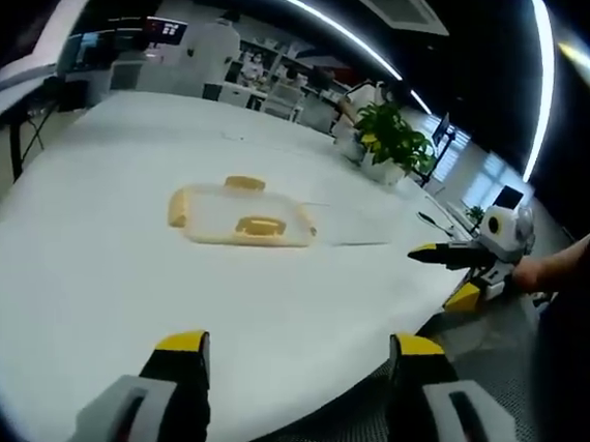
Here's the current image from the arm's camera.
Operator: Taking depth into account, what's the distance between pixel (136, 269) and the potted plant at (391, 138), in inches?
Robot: I'd say 34.5 inches.
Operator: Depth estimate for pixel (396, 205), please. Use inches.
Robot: 28.4 inches, roughly.
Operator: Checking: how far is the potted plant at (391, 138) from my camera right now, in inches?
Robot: Estimated at 29.7 inches.
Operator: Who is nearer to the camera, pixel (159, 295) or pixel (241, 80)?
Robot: Pixel (159, 295) is nearer the lens.
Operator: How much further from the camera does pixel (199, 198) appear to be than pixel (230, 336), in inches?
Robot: 5.1 inches more distance.
